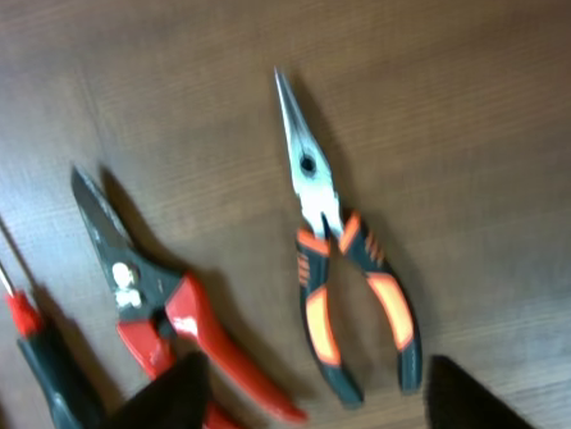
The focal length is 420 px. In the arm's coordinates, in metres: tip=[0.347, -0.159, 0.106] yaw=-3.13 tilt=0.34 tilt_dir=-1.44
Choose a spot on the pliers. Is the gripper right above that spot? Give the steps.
Pliers: pixel (318, 325)
Where the gripper would land: (325, 273)
Gap right in the picture ~ -0.003 m
Gap up in the picture ~ -0.025 m
Picture right, in the arm's axes = (cos(yaw), sin(yaw)) = (cos(-3.13), sin(-3.13)) = (-1.000, -0.012)
Picture up, in the arm's axes = (-sin(yaw), cos(yaw)) = (0.012, -1.000)
Move = gap right * picture right + gap up * picture up = -0.003 * (-1.000, -0.012) + (-0.025) * (0.012, -1.000) = (0.003, 0.025) m
New position = tip + move = (0.347, -0.159) + (0.003, 0.025) = (0.350, -0.134) m
Length of the move = sqrt(0.003**2 + 0.025**2) = 0.025 m
Lined up (within 0.02 m)? 0.025 >= 0.02, so no
